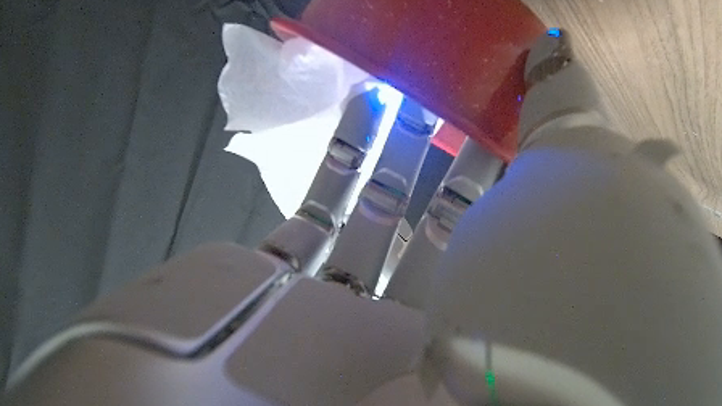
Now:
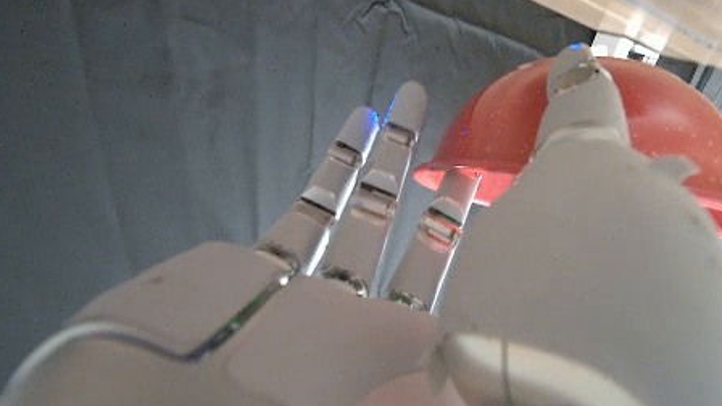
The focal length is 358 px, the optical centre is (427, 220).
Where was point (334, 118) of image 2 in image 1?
[167, 107]
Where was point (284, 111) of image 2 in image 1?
[92, 87]
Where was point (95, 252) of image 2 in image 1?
out of view
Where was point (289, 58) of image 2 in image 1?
[108, 26]
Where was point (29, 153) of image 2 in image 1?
out of view
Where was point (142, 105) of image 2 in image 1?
out of view
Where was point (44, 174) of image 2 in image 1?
out of view
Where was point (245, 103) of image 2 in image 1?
[28, 64]
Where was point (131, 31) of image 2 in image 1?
out of view
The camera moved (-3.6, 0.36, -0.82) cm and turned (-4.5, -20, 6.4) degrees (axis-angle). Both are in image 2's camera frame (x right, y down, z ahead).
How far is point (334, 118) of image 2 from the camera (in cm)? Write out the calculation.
Same point in image 1: (167, 107)
Lens distortion: small, but non-square pixels can throw off triangulation
Depth ≈ 61.6 cm
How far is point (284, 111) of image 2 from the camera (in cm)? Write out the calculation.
Same point in image 1: (92, 87)
Lens distortion: small, but non-square pixels can throw off triangulation
Depth ≈ 58.3 cm
